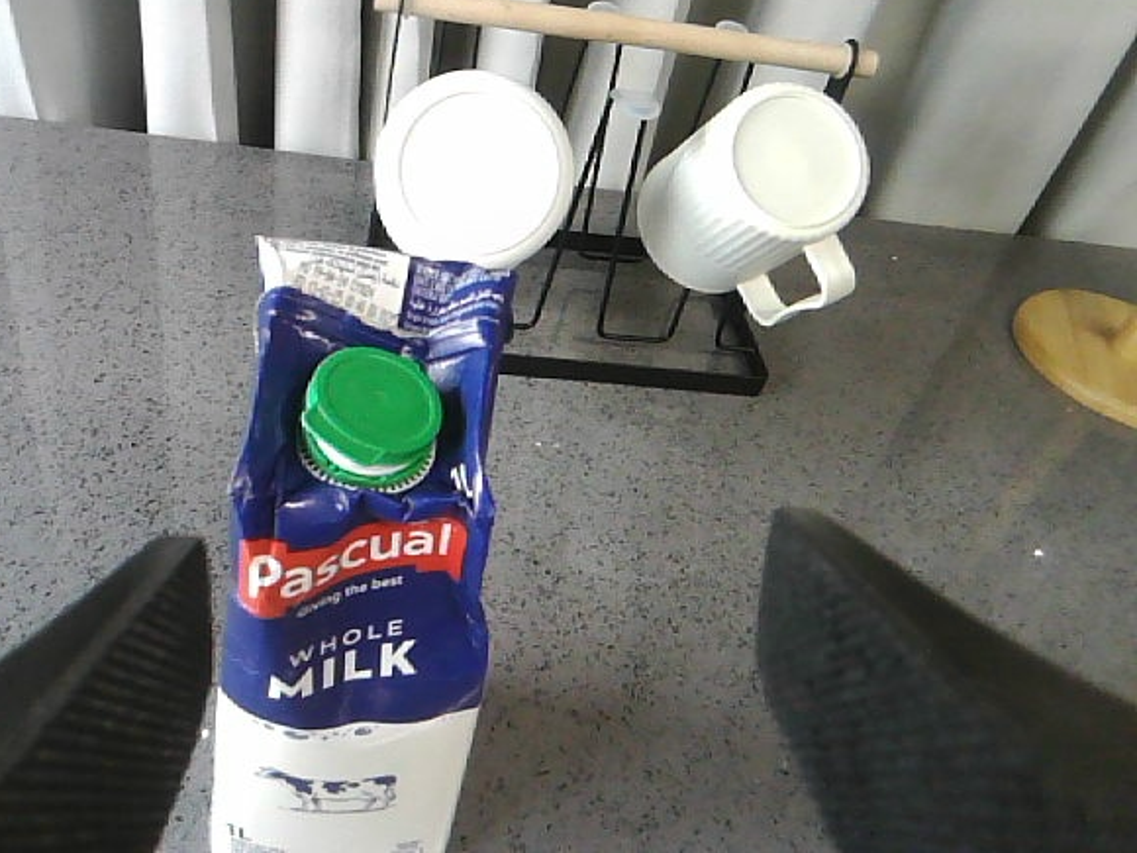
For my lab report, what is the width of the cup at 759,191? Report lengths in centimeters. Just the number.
11
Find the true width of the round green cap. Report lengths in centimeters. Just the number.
3
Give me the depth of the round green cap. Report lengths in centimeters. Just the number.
21
